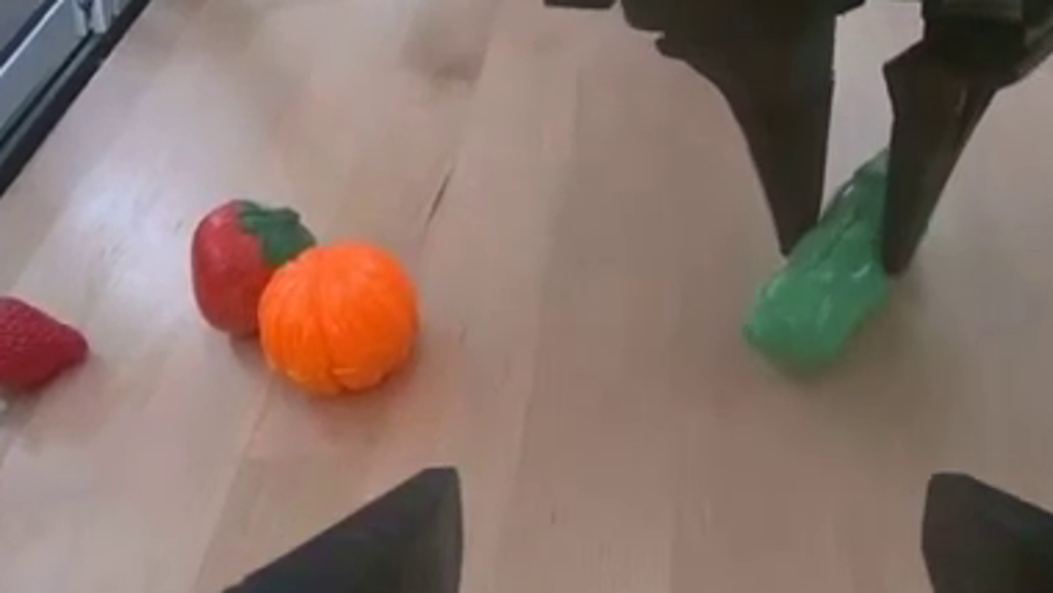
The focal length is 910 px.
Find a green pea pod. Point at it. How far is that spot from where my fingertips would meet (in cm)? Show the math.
Where the fingertips would meet: at (707, 530), depth ≈ 10.9 cm
Green pea pod: at (827, 292), depth ≈ 27.2 cm
Forward = object depth - fingertip depth = 27.2 - 10.9 = 16.3 cm
Right of the fingertips ≈ 5.2 cm
Down from the fingertips ≈ -4.4 cm
Distance = √(forward² + right² + down²) = √(16.3² + 5.2² + (-4.4)²) = 17.7 cm
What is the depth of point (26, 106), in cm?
48.2
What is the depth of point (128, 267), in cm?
37.8
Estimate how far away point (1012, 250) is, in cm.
29.3
